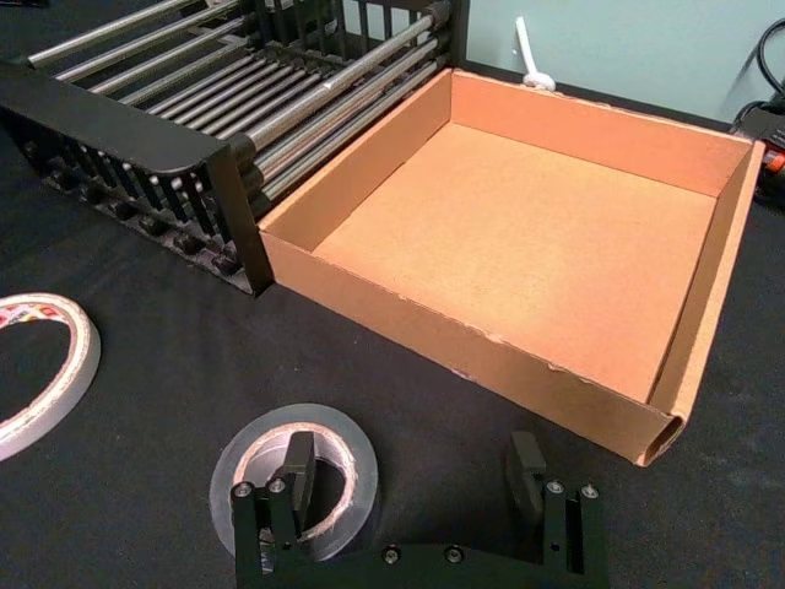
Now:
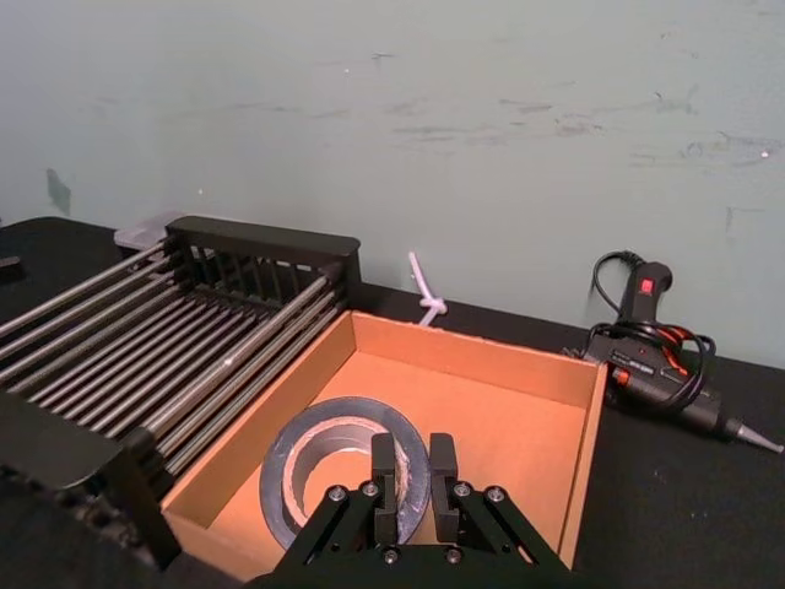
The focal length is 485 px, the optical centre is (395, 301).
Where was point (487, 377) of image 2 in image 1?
[604, 156]
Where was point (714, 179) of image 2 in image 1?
out of view
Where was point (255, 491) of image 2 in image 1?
[347, 240]
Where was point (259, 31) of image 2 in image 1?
out of view
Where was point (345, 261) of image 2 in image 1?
[454, 2]
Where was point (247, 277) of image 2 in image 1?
[326, 32]
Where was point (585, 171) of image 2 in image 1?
out of view
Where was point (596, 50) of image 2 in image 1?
out of view
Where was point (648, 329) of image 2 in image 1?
out of view
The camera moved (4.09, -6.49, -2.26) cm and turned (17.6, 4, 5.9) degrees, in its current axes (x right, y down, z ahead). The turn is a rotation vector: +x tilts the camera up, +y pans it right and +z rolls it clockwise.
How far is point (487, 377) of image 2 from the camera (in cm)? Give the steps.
Match in image 1: (604, 156)
Lens distortion: small
Corrected for the turn = (604, 156) rotated by (-17.6, -4, -5.9) degrees = (549, 293)
Parallax in y = 293 - 377 = -84 px
Pixels from centre = 293 - 301 = -8 px
Depth = (focal length * move down - pixels from centre * move ahead) / parallax = (485 * (-6.49) - (-8) * (-2.26)) / (-84) = (-3147.65 - 18.08) / (-84) = -3165.73 / (-84) = 37.7 cm
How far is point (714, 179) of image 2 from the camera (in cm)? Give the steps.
Match in image 1: out of view, so can't triangulate
Depth: about 33.1 cm
